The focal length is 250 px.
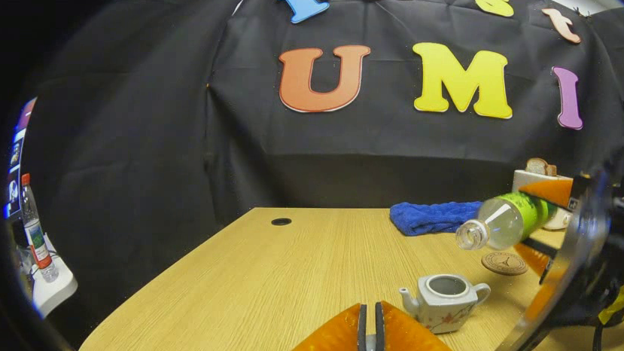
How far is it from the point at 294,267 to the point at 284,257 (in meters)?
0.047

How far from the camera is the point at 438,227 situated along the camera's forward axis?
1.505ft

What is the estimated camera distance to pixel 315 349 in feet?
0.265

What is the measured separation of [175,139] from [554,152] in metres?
1.249

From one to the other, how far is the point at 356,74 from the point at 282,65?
25.9cm

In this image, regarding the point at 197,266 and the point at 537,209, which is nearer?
the point at 537,209

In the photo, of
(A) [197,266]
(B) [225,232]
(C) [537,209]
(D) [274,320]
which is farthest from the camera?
(B) [225,232]

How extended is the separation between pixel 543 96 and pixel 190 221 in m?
1.290

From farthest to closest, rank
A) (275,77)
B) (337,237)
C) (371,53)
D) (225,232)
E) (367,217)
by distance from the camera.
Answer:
(275,77), (371,53), (367,217), (225,232), (337,237)

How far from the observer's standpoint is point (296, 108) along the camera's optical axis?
73.3 centimetres

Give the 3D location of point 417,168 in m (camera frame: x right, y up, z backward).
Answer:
(0.297, 0.029, -0.638)

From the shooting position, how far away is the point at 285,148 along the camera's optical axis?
2.417 feet

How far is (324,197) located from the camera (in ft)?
2.368

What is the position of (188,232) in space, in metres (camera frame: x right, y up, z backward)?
(-0.419, -0.190, -0.704)

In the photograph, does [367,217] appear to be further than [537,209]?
Yes

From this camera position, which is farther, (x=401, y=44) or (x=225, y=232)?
(x=401, y=44)

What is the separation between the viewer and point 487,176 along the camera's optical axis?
580 mm

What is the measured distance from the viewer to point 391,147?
25.75 inches

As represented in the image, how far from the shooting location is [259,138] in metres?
0.757

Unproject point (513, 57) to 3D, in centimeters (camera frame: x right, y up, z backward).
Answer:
(64.5, 51.9, -52.2)

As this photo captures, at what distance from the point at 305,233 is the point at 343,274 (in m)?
0.201

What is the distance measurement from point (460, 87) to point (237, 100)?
28.14 inches

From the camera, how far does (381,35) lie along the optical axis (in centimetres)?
66.6
